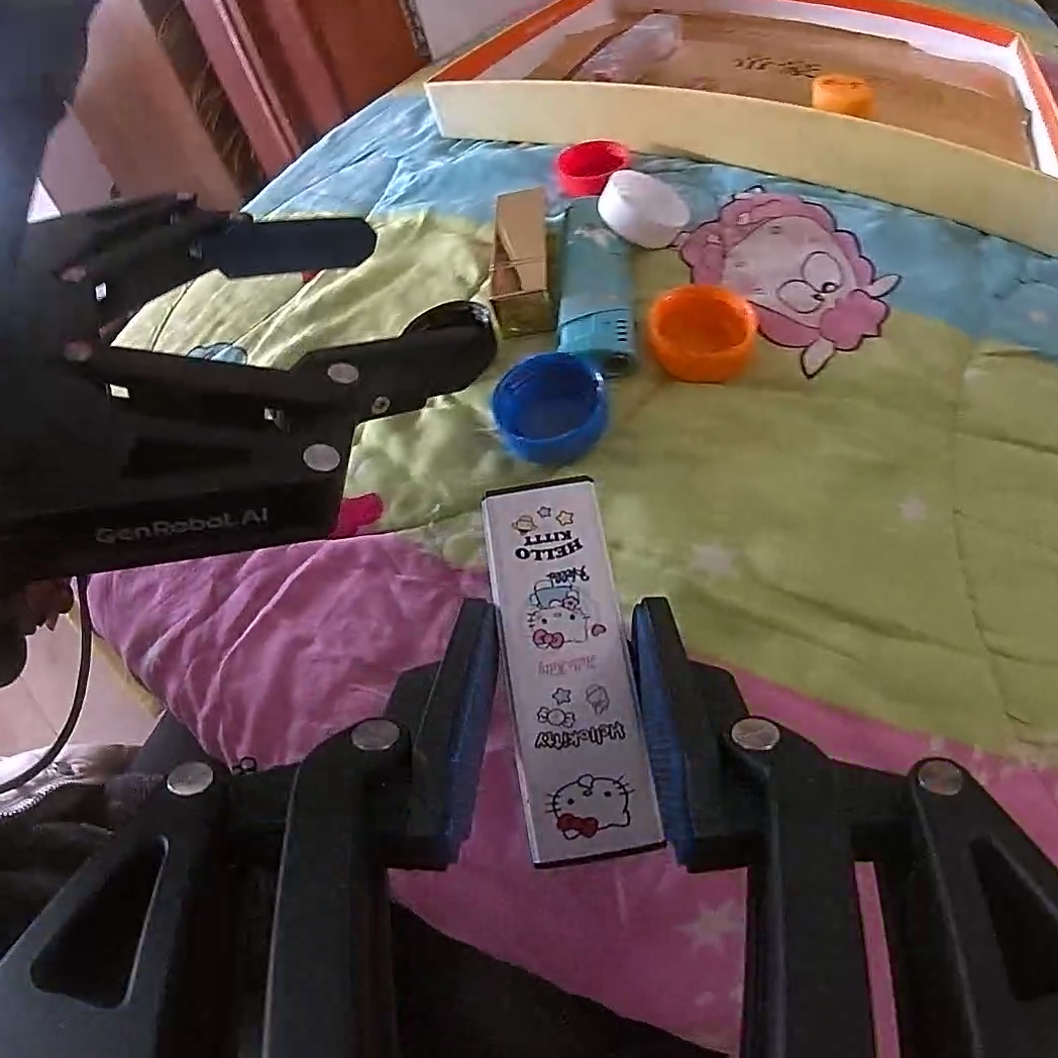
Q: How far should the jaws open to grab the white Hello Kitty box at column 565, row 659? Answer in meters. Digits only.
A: 0.023
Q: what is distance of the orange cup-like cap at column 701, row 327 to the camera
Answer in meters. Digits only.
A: 0.179
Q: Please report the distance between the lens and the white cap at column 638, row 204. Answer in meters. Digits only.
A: 0.194
